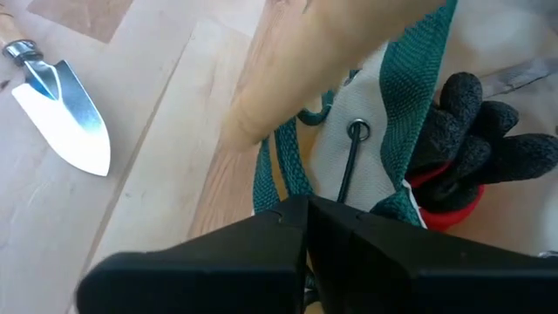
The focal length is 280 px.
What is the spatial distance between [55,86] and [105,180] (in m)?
0.060

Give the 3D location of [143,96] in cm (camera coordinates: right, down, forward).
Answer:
(-8.9, -4.0, 18.4)

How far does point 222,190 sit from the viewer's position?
7.39 inches

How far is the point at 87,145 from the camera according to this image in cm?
16.3

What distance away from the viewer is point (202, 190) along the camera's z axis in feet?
0.599

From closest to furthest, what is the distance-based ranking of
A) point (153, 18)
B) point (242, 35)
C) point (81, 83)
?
1. point (81, 83)
2. point (153, 18)
3. point (242, 35)

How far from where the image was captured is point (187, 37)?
20.7cm

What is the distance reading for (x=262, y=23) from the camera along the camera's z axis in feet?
0.775

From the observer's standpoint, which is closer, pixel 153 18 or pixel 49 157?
pixel 49 157

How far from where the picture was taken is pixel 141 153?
17.5cm

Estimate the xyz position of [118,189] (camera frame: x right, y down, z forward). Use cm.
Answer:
(-9.4, 1.8, 16.4)

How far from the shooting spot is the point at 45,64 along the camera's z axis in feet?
0.528

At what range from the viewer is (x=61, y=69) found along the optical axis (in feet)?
0.524

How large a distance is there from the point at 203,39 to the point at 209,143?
0.268 ft

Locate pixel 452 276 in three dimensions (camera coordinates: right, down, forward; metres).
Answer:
(0.024, 0.016, 0.039)

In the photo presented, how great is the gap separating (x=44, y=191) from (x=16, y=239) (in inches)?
1.00

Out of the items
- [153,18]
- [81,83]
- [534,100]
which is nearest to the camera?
[534,100]

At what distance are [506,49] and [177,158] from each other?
195mm

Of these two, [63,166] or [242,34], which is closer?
[63,166]

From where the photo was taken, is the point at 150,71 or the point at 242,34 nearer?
the point at 150,71

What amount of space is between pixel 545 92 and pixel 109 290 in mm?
204

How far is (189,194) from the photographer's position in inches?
7.04

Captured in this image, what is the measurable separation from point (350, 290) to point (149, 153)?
152mm
